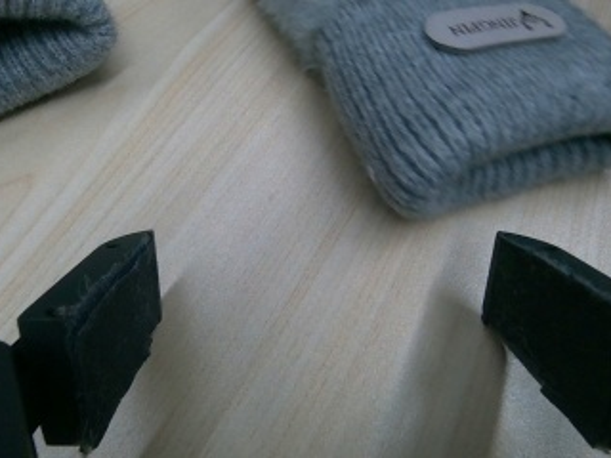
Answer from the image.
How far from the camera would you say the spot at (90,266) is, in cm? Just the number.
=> 7.1
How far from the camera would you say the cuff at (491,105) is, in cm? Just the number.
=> 9.7
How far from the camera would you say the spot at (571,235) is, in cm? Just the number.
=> 12.1
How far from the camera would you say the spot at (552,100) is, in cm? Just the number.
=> 9.8
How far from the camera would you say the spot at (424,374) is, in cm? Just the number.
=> 10.1
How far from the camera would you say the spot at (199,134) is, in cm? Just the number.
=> 13.0
